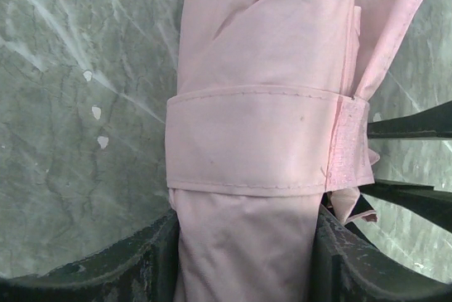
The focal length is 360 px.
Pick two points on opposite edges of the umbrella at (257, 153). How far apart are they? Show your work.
Actual size ≈ 7.4 cm
Endpoints: (165, 141), (372, 169)
Size in the image = √((372 - 165)² + (169 - 141)²) = 209 px
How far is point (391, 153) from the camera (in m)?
0.21
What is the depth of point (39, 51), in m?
0.12
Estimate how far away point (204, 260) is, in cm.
10.2
